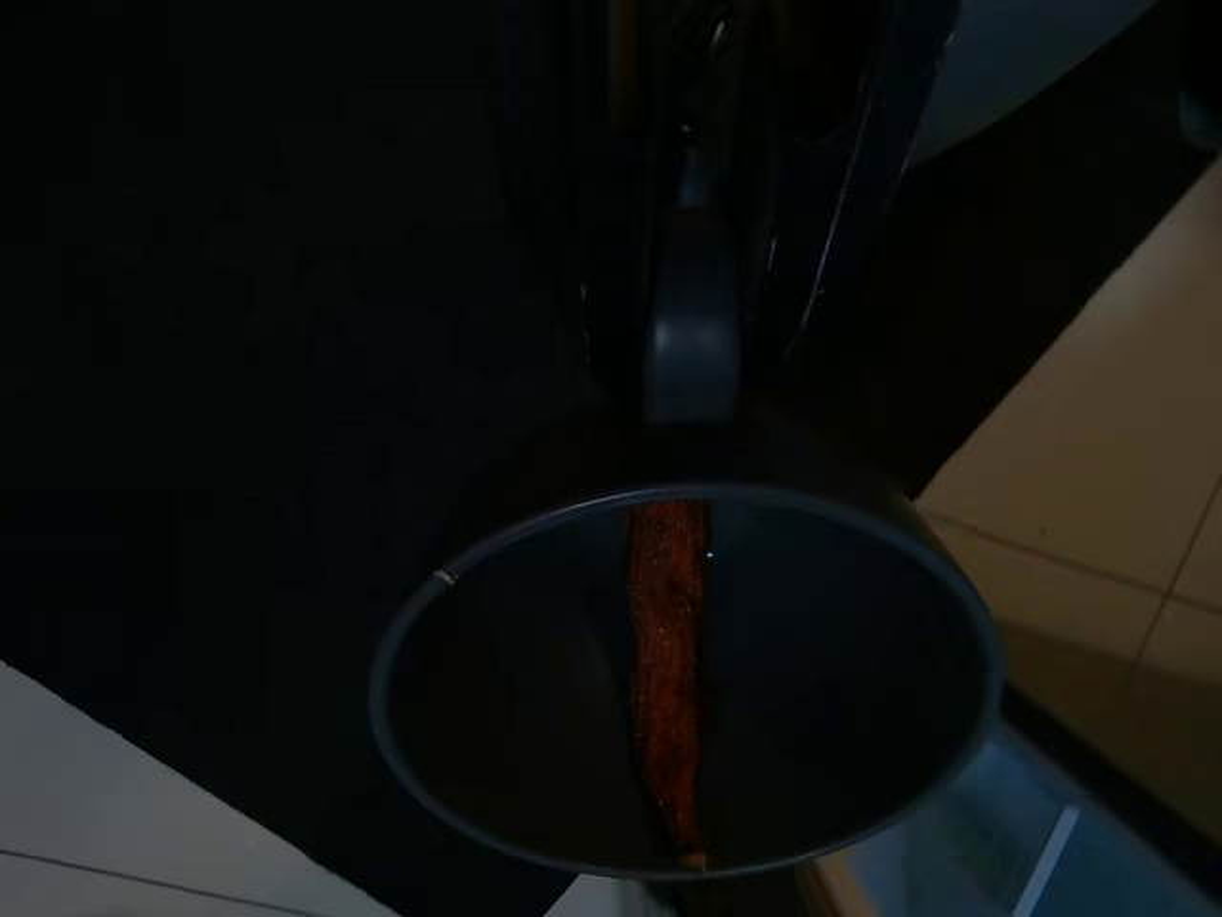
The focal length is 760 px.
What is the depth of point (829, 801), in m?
0.129
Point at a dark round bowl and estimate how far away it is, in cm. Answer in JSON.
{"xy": [499, 765], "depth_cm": 13.1}
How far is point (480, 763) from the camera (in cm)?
12.8
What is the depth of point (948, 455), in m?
0.791
